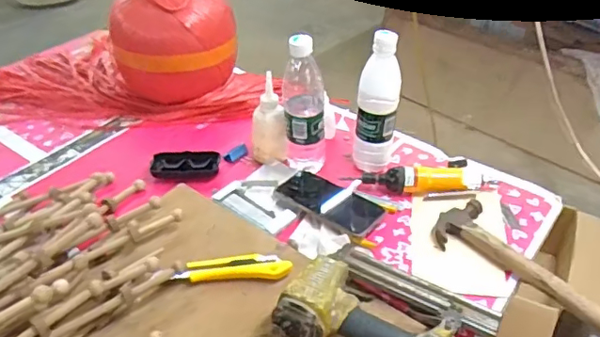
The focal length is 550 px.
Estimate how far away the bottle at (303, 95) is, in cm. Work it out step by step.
Edges: (302, 33), (305, 170)
Actual span parallel to the image plane ≈ 21.1 cm
Span in pixels = √((305 − 302)² + (170 − 33)²) = 137 px
Depth = focal length × actual span ÷ span in pixels = 550 × 21.1 ÷ 137 = 84.7 cm
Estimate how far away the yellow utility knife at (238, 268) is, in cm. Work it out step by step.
Edges: (173, 275), (290, 270)
Actual span parallel to the image plane ≈ 15.2 cm
Span in pixels = √((290 − 173)² + (275 − 270)²) = 117 px
Depth = focal length × actual span ÷ span in pixels = 550 × 15.2 ÷ 117 = 71.5 cm
